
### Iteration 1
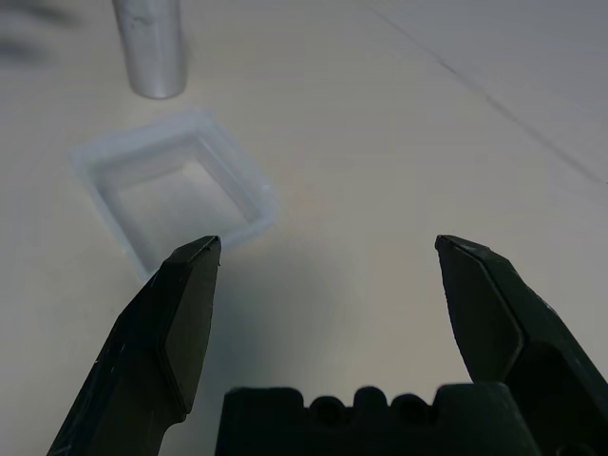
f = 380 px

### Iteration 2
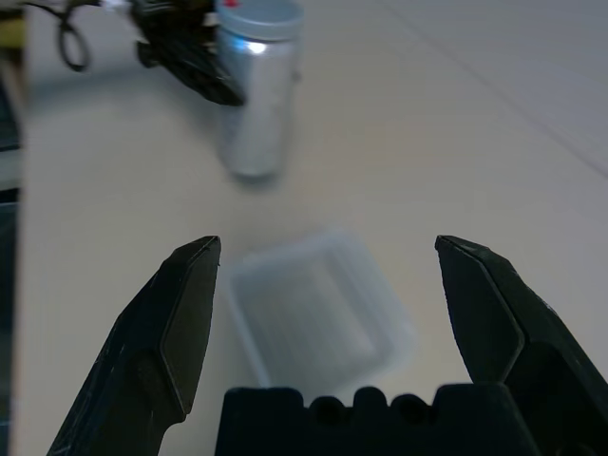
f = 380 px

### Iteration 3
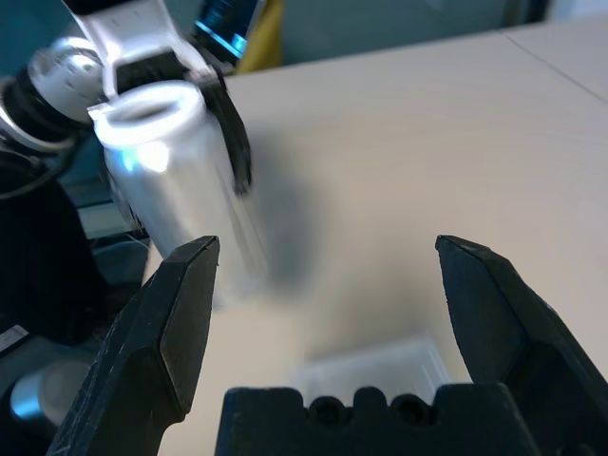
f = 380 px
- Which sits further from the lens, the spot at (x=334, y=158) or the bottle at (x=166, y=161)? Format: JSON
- {"value": "spot at (x=334, y=158)"}
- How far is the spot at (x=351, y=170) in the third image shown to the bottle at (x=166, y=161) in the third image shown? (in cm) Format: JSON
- {"value_cm": 33.3}
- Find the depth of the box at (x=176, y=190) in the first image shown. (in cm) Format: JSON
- {"value_cm": 29.0}
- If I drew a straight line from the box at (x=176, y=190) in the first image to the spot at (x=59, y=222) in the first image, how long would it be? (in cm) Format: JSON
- {"value_cm": 8.3}
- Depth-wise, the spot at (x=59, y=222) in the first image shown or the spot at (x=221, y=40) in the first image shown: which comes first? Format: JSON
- {"value": "spot at (x=59, y=222) in the first image shown"}
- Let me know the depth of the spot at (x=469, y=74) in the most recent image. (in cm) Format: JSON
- {"value_cm": 62.0}
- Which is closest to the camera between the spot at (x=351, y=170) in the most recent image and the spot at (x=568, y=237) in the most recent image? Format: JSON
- {"value": "spot at (x=568, y=237) in the most recent image"}
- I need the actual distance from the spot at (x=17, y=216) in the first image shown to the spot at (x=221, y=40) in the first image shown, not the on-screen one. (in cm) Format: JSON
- {"value_cm": 29.5}
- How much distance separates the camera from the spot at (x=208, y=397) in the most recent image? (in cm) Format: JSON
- {"value_cm": 28.3}
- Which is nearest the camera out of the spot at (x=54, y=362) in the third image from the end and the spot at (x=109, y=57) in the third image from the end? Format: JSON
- {"value": "spot at (x=54, y=362) in the third image from the end"}
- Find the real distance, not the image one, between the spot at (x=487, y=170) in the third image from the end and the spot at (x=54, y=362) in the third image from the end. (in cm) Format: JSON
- {"value_cm": 39.2}
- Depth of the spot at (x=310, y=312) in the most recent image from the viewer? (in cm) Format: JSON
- {"value_cm": 32.5}
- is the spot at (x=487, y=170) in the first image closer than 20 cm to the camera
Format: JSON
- {"value": false}
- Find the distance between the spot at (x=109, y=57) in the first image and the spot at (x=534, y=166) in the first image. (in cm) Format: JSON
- {"value_cm": 45.8}
